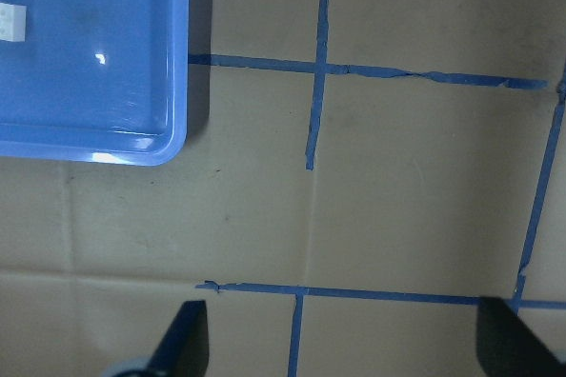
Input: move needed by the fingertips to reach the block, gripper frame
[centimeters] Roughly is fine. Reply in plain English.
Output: To get to the block: 28 cm left, 15 cm up and 25 cm forward.
